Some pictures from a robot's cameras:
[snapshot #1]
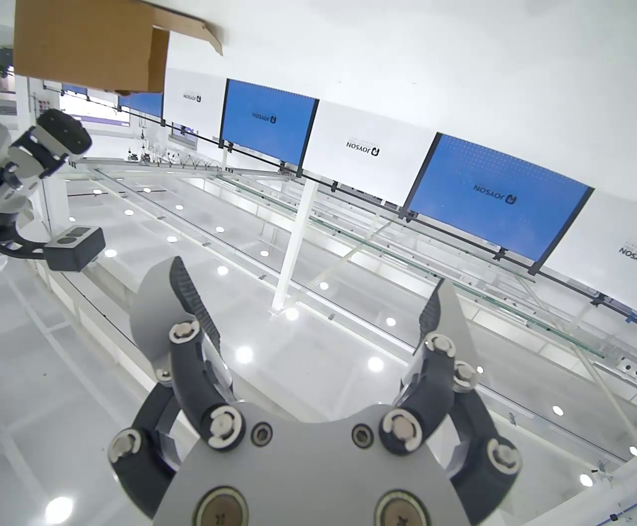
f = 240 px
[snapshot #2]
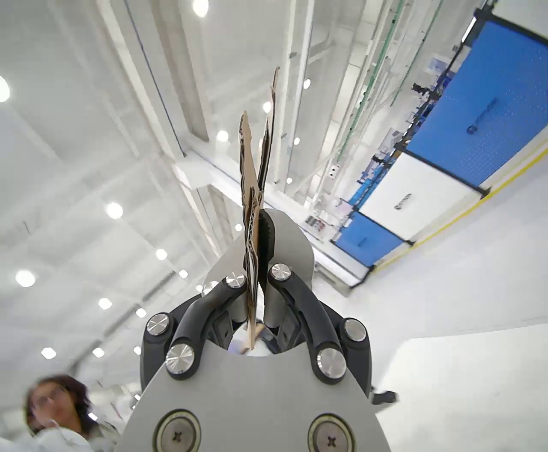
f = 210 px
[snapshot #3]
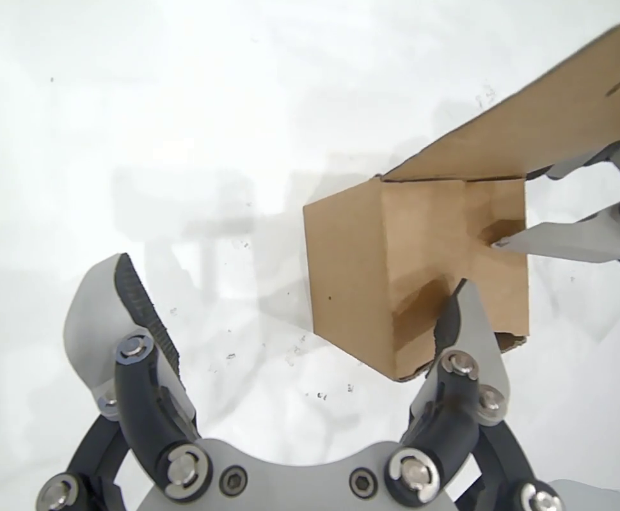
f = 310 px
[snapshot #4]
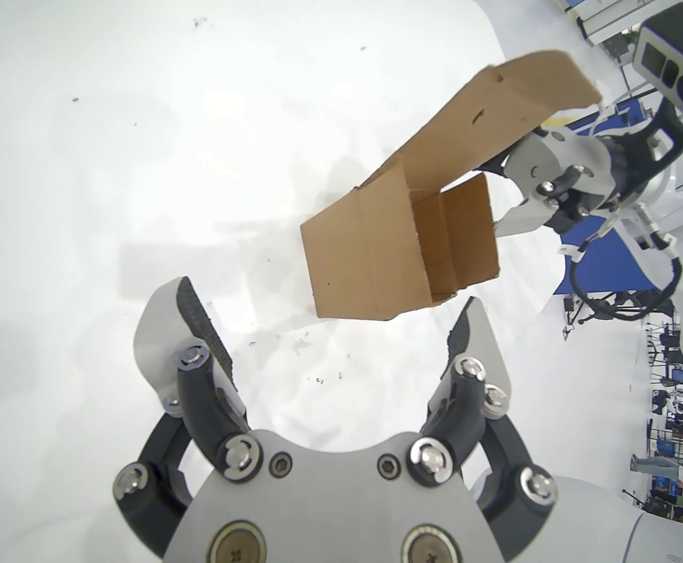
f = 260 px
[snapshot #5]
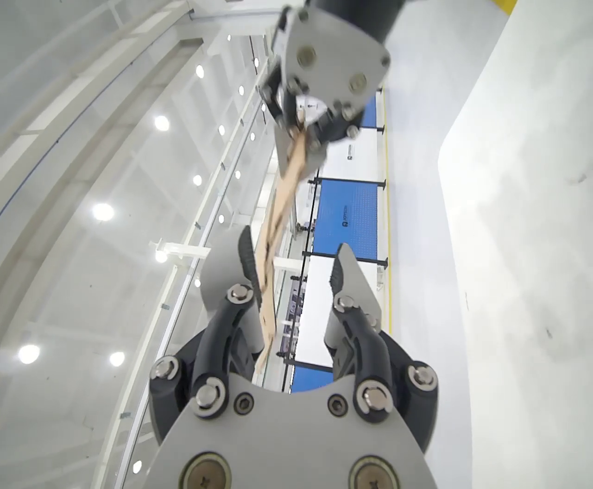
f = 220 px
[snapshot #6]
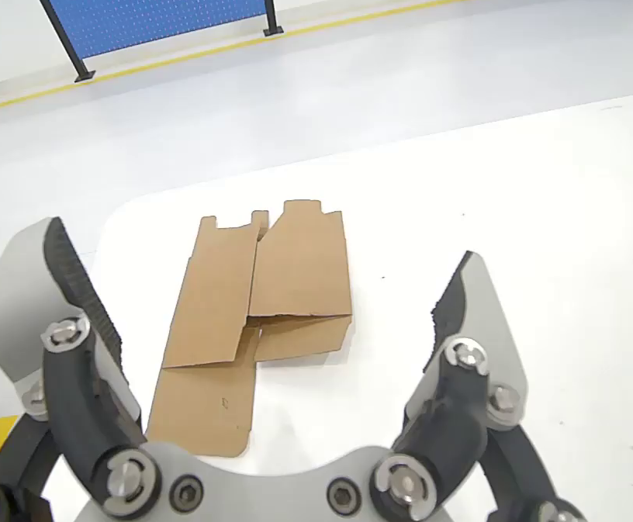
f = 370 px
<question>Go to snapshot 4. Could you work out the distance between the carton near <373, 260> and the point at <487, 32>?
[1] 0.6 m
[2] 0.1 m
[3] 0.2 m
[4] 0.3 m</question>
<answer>1</answer>
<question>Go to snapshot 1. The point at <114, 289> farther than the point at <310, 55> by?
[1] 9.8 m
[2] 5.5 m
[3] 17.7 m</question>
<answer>2</answer>
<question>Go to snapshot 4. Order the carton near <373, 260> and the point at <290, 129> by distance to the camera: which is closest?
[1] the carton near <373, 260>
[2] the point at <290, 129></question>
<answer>1</answer>
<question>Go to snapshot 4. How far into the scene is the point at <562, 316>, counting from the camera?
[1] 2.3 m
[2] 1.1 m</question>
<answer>1</answer>
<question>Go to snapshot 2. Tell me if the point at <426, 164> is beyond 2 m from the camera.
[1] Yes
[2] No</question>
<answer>1</answer>
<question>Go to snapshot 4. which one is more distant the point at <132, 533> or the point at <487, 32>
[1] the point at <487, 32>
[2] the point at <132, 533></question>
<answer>1</answer>
